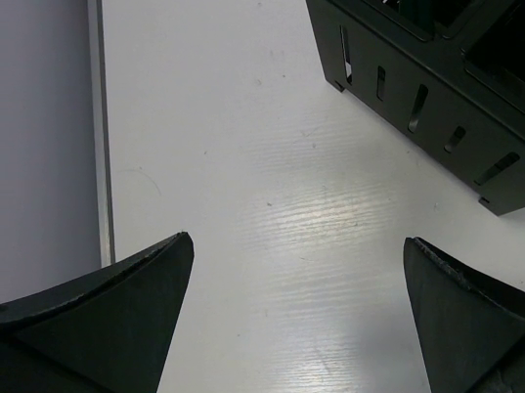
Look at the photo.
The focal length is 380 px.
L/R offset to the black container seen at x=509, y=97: right 11 cm
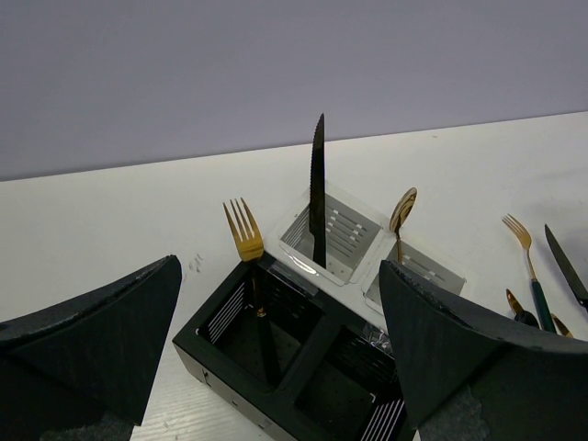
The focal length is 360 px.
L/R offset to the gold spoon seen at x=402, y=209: right 10 cm
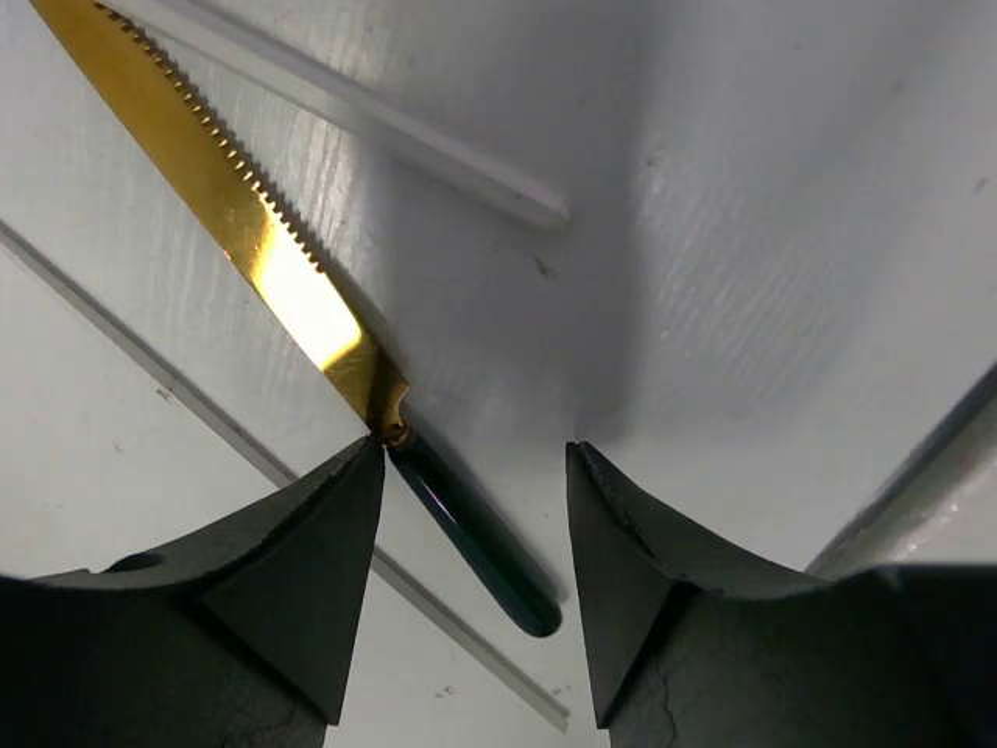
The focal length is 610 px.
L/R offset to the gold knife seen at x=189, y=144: left 5 cm
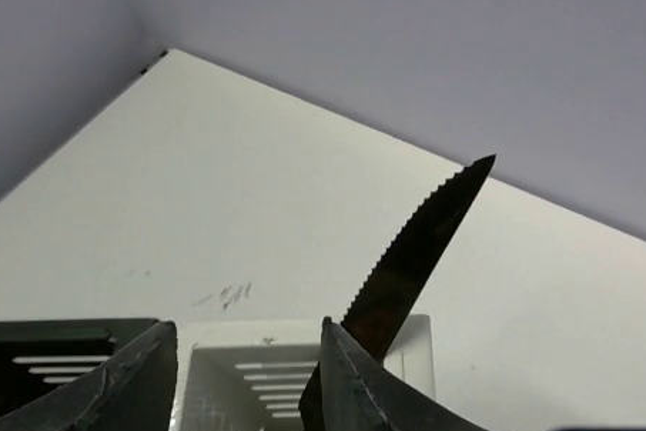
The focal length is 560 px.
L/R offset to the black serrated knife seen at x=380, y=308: right 4 cm
